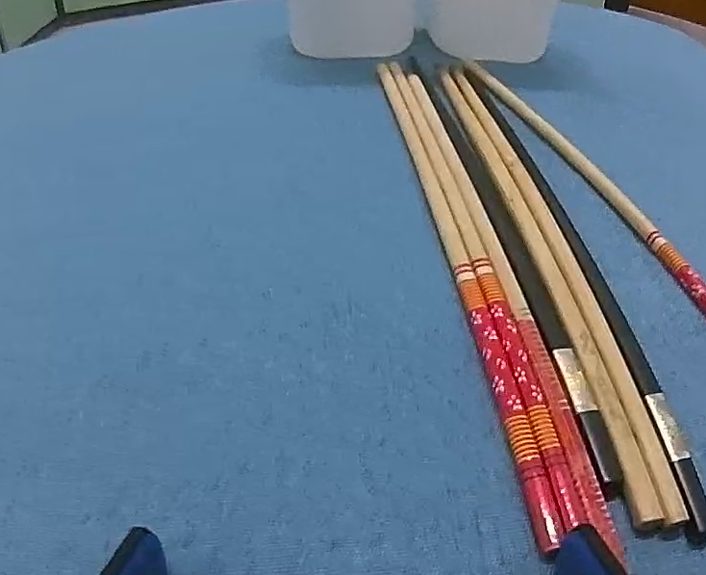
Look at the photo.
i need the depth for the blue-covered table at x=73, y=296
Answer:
around 6.6 in
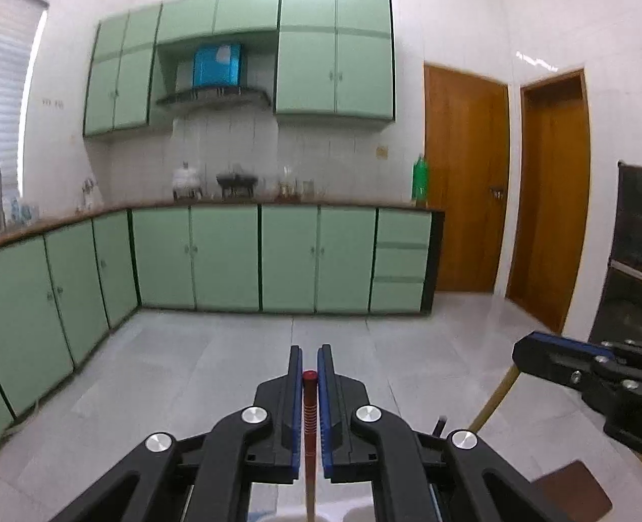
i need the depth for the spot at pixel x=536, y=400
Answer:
around 45.9 in
